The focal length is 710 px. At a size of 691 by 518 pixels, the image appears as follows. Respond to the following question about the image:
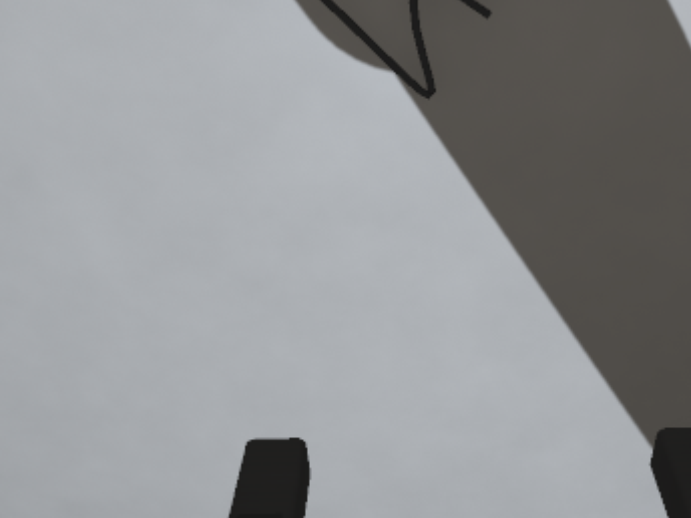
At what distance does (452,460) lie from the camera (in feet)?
1.536

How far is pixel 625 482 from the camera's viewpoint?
1.527 ft

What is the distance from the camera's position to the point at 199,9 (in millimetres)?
305

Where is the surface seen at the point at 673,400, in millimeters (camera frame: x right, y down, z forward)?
(198, 85, 416)

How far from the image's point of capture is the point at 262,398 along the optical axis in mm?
450

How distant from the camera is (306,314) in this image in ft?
1.327

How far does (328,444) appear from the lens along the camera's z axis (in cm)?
47.0

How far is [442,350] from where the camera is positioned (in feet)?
1.347

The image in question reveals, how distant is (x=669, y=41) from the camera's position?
286mm

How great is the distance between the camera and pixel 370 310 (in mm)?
398
